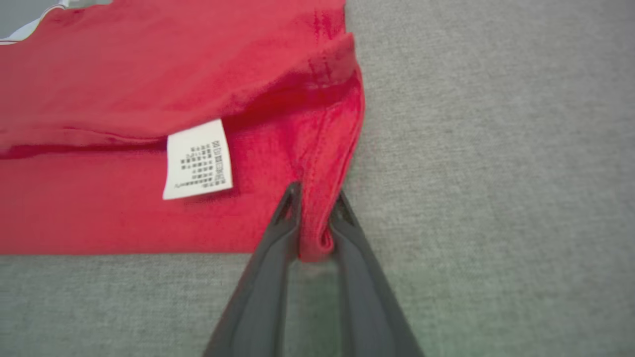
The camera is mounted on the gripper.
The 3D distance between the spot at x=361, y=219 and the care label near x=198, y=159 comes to 0.069 m.
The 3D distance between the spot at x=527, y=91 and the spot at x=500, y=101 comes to 0.016 m.
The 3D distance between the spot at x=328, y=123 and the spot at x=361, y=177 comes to 0.029 m.
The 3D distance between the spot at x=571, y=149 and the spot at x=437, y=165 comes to 0.057 m.
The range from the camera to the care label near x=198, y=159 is 0.098 m.
